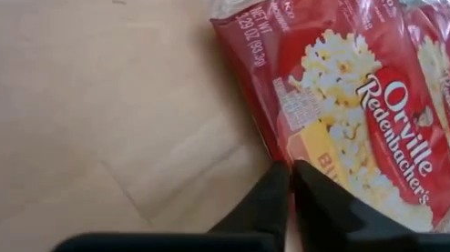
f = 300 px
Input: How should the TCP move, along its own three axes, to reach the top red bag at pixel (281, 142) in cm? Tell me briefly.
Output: About 0.3 centimetres to the left, 1.3 centimetres up and 0.3 centimetres back.
